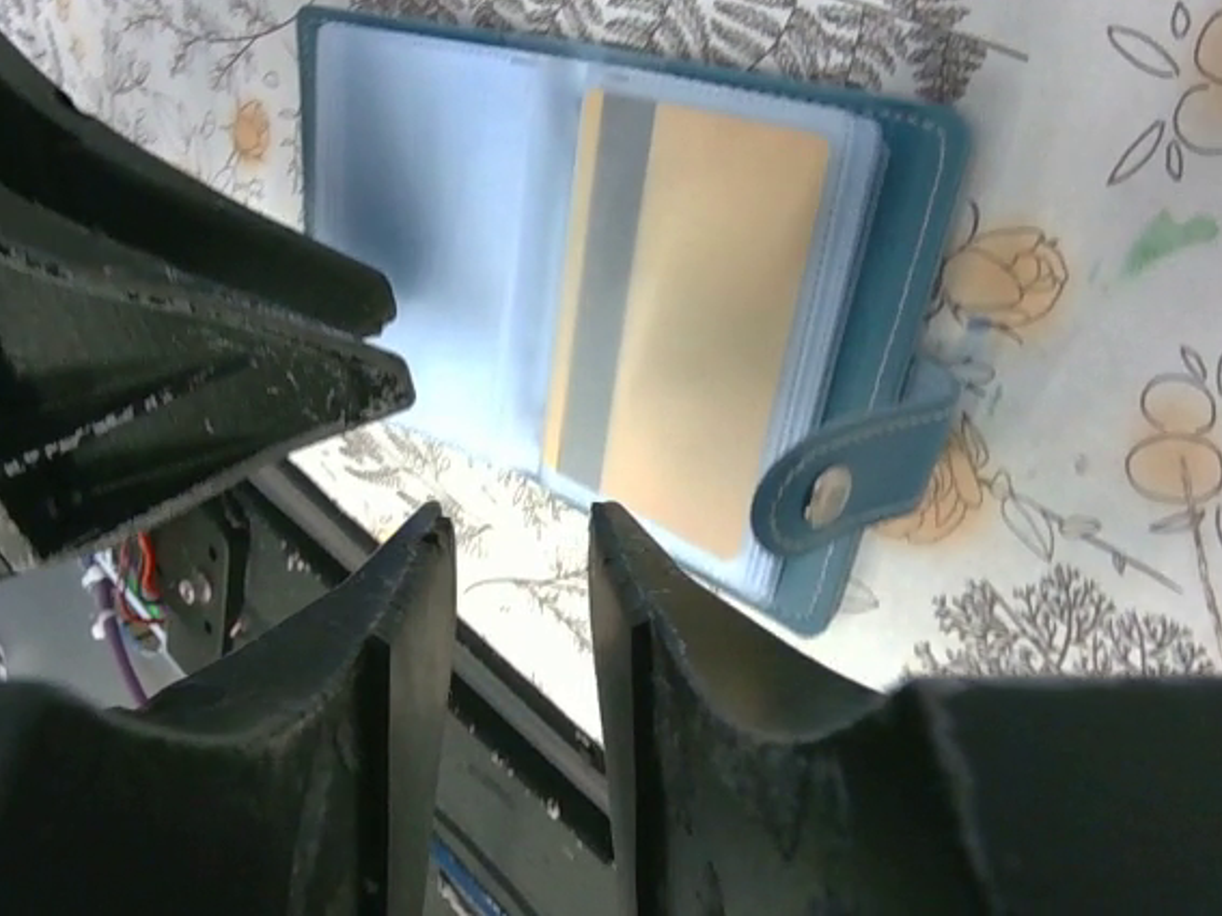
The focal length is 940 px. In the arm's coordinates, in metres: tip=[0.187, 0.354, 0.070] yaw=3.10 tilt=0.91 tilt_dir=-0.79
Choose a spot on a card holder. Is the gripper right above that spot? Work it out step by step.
Card holder: at (647, 225)
Going straight down, the gripper lands at: (707, 439)
Gap right in the picture ≈ -0.016 m
Gap up in the picture ≈ 0.041 m
Picture right, in the arm's axes = (cos(yaw), sin(yaw)) = (cos(3.10), sin(3.10)) = (-0.999, 0.042)
Picture up, in the arm's axes = (-sin(yaw), cos(yaw)) = (-0.042, -0.999)
Move = gap right × picture right + gap up × picture up = -0.016 × (-0.999, 0.042) + 0.041 × (-0.042, -0.999) = (0.014, -0.042) m
Target = tip + move = (0.187, 0.354) + (0.014, -0.042) = (0.201, 0.312) m
Length of the move = √(0.014² + (-0.042)²) = 0.044 m
Lined up (within 0.02 m)? 0.044 ≥ 0.02, so no
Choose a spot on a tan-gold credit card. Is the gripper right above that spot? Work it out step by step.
Tan-gold credit card: at (697, 182)
Going straight down, the gripper lands at: (707, 439)
Gap right in the picture ≈ -0.005 m
Gap up in the picture ≈ 0.050 m
Picture right, in the arm's axes = (cos(yaw), sin(yaw)) = (cos(3.10), sin(3.10)) = (-0.999, 0.042)
Picture up, in the arm's axes = (-sin(yaw), cos(yaw)) = (-0.042, -0.999)
Move = gap right × picture right + gap up × picture up = -0.005 × (-0.999, 0.042) + 0.050 × (-0.042, -0.999) = (0.003, -0.050) m
Target = tip + move = (0.187, 0.354) + (0.003, -0.050) = (0.190, 0.304) m
Length of the move = √(0.003² + (-0.050)²) = 0.050 m
Lined up (within 0.02 m)? 0.050 ≥ 0.02, so no
